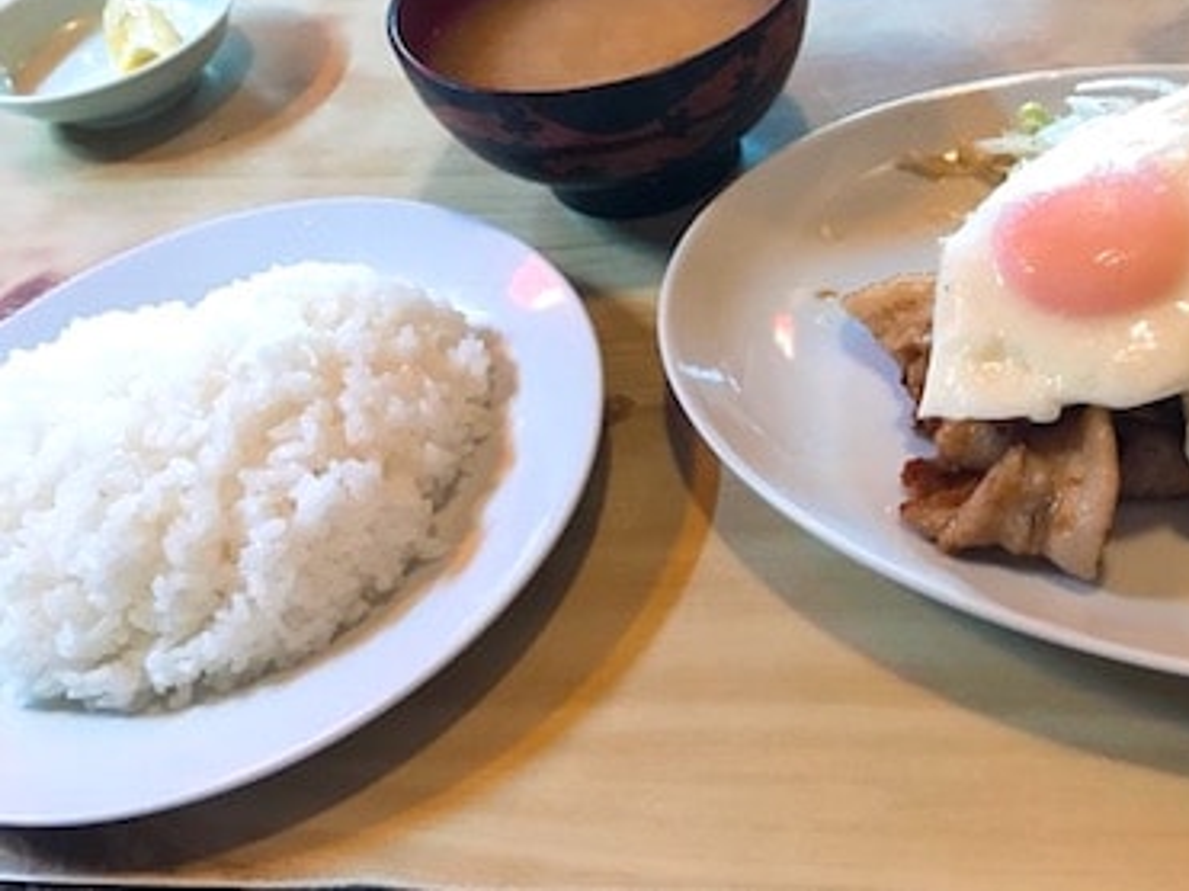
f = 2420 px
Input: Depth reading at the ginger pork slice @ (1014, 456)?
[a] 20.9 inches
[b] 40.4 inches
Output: a
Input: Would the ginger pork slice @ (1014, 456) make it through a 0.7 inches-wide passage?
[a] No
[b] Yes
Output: a
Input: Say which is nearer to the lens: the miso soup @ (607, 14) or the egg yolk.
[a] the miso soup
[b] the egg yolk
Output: b
